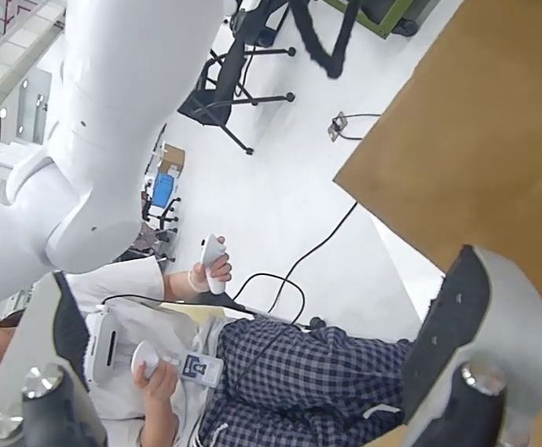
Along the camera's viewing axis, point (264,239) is 7 feet out.
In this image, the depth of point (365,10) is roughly 5 feet.
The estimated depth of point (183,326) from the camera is 3 feet.
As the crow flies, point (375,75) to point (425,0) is 1 foot.
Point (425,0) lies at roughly 5 feet from the camera.
